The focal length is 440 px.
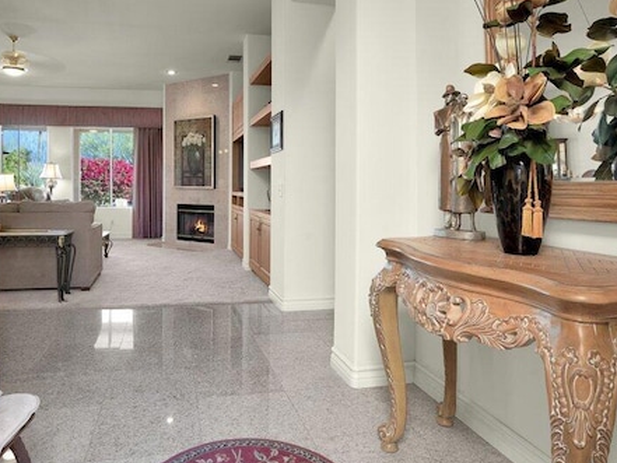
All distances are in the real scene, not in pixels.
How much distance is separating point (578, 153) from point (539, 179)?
0.19 m

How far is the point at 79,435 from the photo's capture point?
172 cm

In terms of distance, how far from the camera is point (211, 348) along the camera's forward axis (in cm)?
278

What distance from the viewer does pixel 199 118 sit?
24.8 feet

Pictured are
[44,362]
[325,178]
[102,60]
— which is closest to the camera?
[44,362]

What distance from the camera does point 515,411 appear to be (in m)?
1.75

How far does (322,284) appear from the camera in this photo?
3.92 metres

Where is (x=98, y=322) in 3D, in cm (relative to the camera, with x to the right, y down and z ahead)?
(-162, 70, 324)

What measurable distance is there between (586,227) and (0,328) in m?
3.54

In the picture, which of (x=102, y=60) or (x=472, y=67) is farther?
(x=102, y=60)

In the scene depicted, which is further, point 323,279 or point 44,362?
point 323,279

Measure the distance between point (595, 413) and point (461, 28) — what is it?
65.7 inches

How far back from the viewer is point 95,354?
261cm

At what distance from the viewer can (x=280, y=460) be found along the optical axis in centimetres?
164

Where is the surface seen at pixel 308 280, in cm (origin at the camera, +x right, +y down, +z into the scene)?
(-1, 43, 388)

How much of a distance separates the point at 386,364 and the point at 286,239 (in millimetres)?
2182

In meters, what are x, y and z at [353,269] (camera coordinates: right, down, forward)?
(0.23, 0.20, 2.39)

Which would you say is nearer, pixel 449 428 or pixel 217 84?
pixel 449 428

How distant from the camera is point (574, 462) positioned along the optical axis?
3.14ft

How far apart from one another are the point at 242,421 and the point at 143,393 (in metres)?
0.57

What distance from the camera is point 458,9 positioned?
2.04 meters

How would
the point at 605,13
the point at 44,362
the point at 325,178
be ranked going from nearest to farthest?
the point at 605,13 < the point at 44,362 < the point at 325,178

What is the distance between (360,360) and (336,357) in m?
0.22
